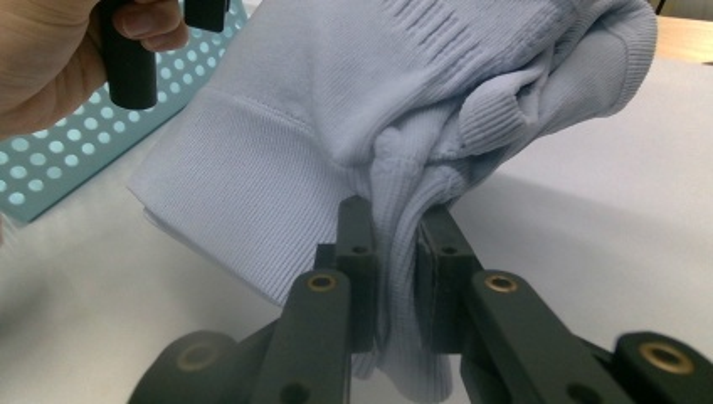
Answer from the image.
Need the camera-distance difference: pixel 167,61 minus pixel 565,265. (in centimetres) A rough figure will do.
13 centimetres

In three-dimensional space, how far apart are pixel 525,332 and pixel 708,199 (centimetres)? A rough figure will do.
22 centimetres

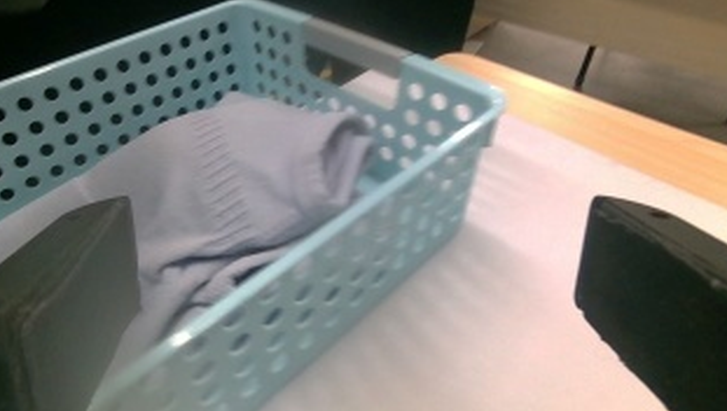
Need the camera-distance difference: the basket at 379,201 minus pixel 174,400. (in centimetres) A rough figure will do.
3 centimetres

In three-dimensional space, how far apart are the basket at 379,201 and pixel 174,400 (centimetres)? A rough figure will do.
10 centimetres

